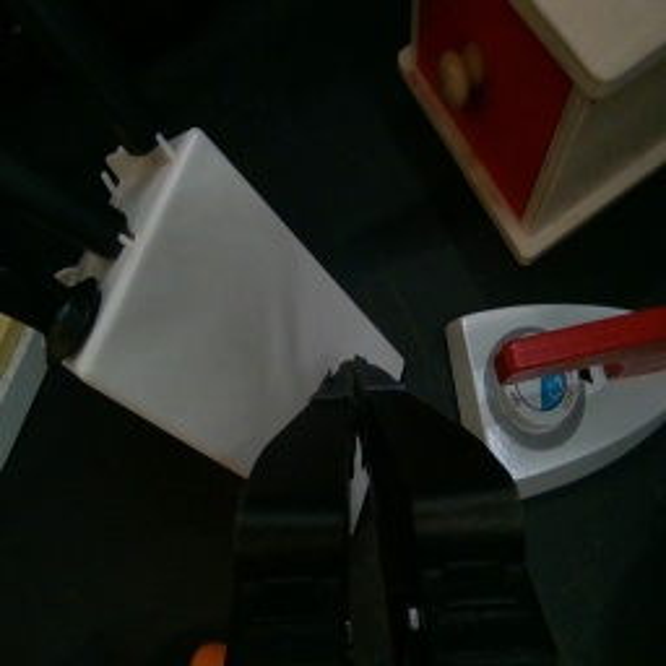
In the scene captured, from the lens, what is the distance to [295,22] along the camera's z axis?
35.1cm

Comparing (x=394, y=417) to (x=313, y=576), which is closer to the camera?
(x=313, y=576)

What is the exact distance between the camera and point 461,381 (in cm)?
22.3

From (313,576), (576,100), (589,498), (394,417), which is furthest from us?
(589,498)

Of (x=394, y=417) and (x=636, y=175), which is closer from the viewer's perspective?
(x=394, y=417)

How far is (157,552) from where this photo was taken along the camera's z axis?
0.762ft

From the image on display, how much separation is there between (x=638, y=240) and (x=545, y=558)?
0.515 feet

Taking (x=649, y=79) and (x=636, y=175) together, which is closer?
(x=649, y=79)

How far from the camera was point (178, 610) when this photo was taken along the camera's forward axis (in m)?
0.221

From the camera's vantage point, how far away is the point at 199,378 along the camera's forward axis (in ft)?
0.474

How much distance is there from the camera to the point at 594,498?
0.689 feet

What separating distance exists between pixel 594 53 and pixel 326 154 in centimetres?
17.8

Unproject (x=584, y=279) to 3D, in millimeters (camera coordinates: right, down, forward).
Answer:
(151, -23, 246)

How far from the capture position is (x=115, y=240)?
0.419 feet

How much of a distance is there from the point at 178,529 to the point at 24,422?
0.421 feet

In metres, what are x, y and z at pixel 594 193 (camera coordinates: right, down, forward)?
(0.159, -0.063, 0.248)

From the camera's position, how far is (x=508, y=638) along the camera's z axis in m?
0.064

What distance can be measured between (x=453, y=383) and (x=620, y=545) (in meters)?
0.100

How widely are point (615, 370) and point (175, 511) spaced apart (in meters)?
0.242

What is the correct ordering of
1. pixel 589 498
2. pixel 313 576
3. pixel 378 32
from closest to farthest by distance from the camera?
pixel 313 576
pixel 589 498
pixel 378 32

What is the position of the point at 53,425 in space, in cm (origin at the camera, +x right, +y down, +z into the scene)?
(-18.5, 4.7, 26.6)

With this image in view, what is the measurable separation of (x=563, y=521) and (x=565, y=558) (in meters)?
0.013

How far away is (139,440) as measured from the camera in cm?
25.4
